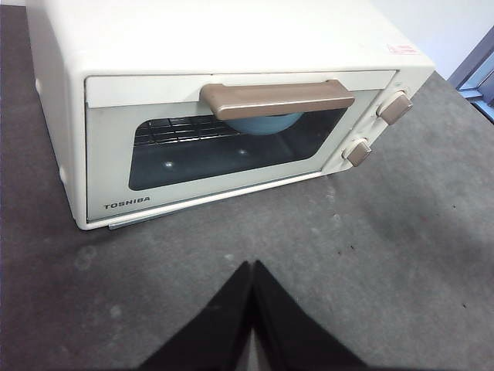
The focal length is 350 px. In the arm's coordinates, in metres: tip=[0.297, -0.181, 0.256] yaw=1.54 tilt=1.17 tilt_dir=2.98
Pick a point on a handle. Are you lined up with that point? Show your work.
Handle: at (277, 97)
Going straight down, the gripper lands: below the picture
Offset right in the picture ≈ 0.027 m
Offset up in the picture ≈ 0.166 m
Picture right, in the arm's axes = (cos(yaw), sin(yaw)) = (cos(1.54), sin(1.54)) = (0.031, 1.000)
Picture up, in the arm's axes = (-sin(yaw), cos(yaw)) = (-1.000, 0.031)
Move = offset right · picture right + offset up · picture up = 0.027 · (0.031, 1.000) + 0.166 · (-1.000, 0.031) = (-0.165, 0.032) m
New position = tip + move = (0.297, -0.181) + (-0.165, 0.032) = (0.132, -0.149) m
Distance to move = √((-0.165)² + 0.032²) = 0.168 m
Lined up (within 0.02 m)? 0.168 ≥ 0.02, so no
